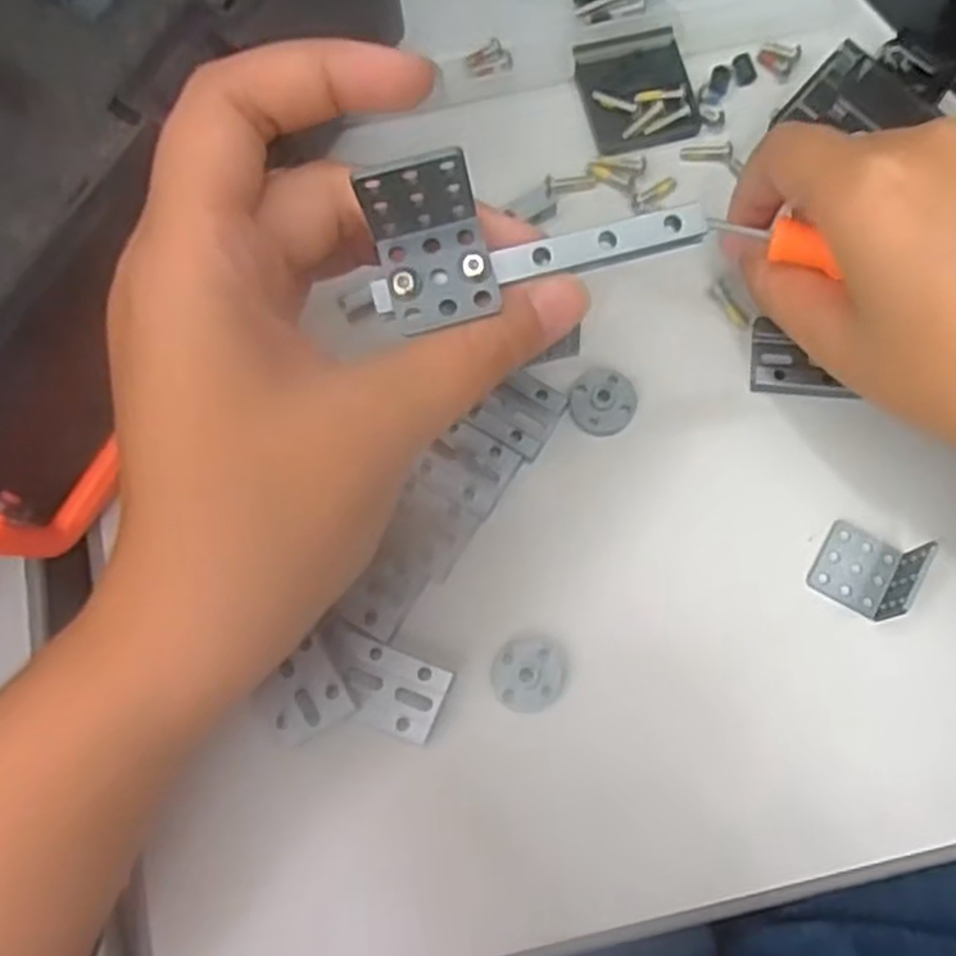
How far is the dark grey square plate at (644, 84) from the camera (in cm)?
30.2
